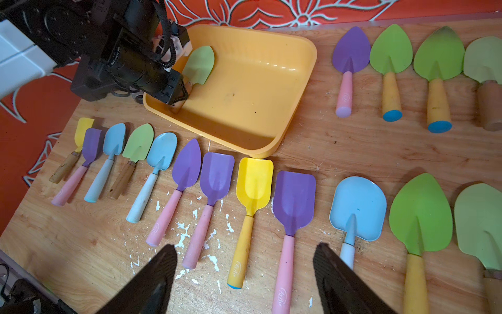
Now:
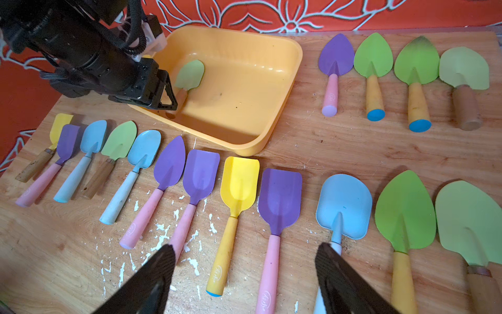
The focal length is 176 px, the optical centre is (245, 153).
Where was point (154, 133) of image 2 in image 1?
[170, 135]
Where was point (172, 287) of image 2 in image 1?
[195, 281]
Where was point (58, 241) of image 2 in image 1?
[91, 237]
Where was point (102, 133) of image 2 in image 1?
[121, 136]
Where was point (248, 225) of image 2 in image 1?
[263, 225]
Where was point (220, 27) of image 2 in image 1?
[230, 23]
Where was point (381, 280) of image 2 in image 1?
[394, 280]
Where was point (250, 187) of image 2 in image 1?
[264, 187]
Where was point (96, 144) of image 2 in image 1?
[117, 147]
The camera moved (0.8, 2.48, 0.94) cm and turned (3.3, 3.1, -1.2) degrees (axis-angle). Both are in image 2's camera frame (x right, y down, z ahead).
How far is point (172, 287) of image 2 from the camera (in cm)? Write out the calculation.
Match in image 1: (195, 281)
Lens distortion: small, but non-square pixels can throw off triangulation
Depth ≈ 29.1 cm
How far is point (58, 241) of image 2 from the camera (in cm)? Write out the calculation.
Match in image 1: (91, 237)
Lens distortion: small, but non-square pixels can throw off triangulation
Depth ≈ 37.3 cm
